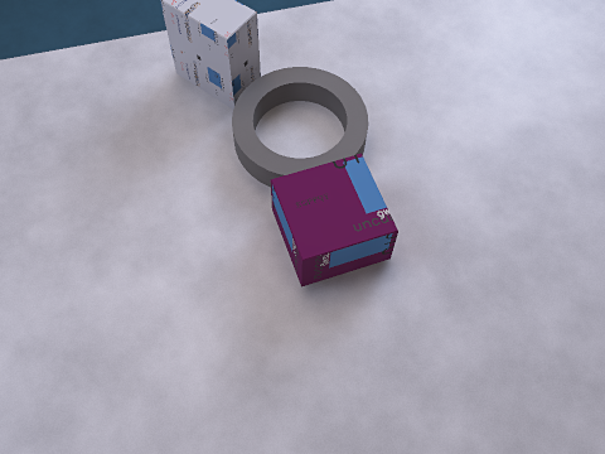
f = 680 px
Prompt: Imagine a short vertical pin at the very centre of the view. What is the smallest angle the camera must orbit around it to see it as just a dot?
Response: roughly 29 deg

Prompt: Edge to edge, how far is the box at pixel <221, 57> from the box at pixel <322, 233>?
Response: roughly 4.1 inches

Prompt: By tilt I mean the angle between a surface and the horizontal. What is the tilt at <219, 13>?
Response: roughly 0 deg

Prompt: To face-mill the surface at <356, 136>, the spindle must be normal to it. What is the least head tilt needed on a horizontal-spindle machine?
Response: roughly 89 deg

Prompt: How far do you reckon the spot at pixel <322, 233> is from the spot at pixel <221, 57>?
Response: roughly 6.6 inches

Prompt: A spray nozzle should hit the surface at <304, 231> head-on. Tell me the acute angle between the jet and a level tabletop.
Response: roughly 90 deg

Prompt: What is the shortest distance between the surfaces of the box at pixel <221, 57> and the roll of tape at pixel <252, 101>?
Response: roughly 0.2 inches

